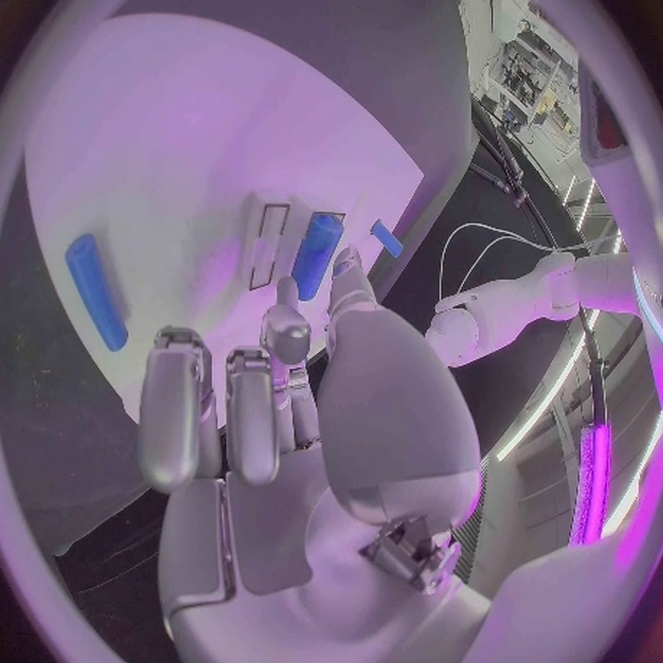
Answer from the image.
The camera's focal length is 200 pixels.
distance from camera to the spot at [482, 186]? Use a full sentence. The spot at [482, 186] sits 0.482m from the camera.
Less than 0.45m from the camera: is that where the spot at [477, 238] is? No
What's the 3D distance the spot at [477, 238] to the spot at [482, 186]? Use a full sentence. The 3D distance between the spot at [477, 238] and the spot at [482, 186] comes to 0.152m.
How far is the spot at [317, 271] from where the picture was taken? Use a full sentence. The camera sees the spot at [317, 271] at a depth of 0.153m.
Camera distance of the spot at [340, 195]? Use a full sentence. From the lens, the spot at [340, 195] is about 0.155m away.
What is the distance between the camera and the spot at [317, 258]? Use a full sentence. The spot at [317, 258] is at a depth of 0.143m.
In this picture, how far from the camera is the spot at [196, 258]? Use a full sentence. The z-distance from the camera to the spot at [196, 258] is 0.094m.
